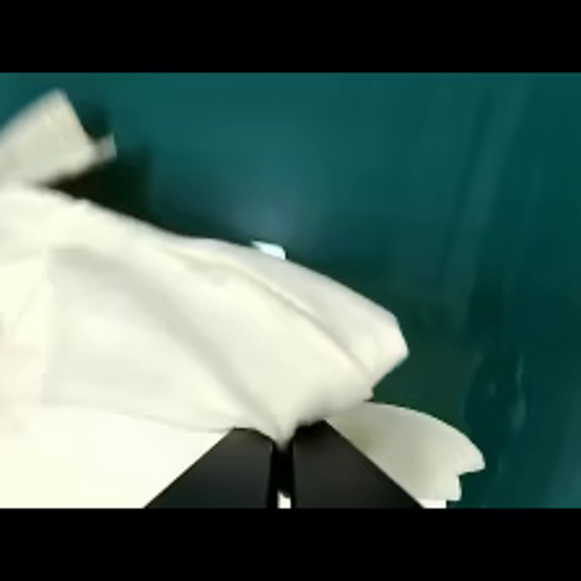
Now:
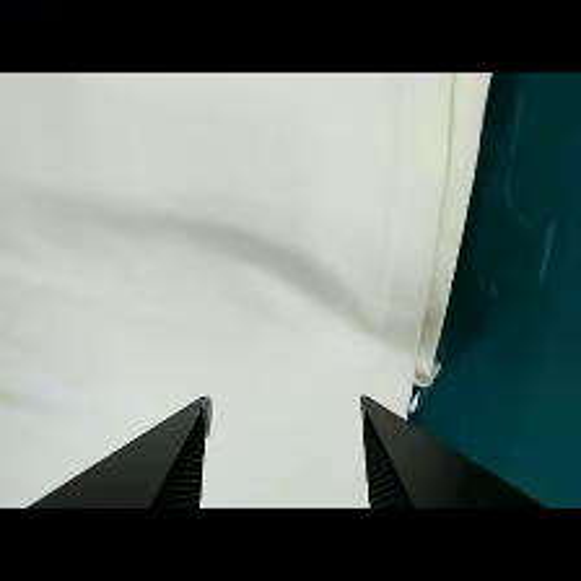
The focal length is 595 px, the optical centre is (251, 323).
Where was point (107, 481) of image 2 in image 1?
on the gripper
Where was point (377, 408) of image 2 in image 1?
on the gripper
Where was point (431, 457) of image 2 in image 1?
on the gripper
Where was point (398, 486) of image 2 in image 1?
on the gripper
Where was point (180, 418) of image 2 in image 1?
on the gripper
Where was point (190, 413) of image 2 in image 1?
on the gripper
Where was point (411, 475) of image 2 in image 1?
on the gripper
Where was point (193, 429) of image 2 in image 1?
on the gripper
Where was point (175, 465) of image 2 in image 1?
on the gripper
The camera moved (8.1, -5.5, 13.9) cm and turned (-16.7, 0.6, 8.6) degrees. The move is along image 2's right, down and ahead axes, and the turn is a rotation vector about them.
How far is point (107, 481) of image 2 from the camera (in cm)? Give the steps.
Match in image 1: it moves with the camera, so can't triangulate
Depth ≈ 11.5 cm
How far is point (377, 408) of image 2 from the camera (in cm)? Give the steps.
Match in image 1: it moves with the camera, so can't triangulate
Depth ≈ 15.4 cm
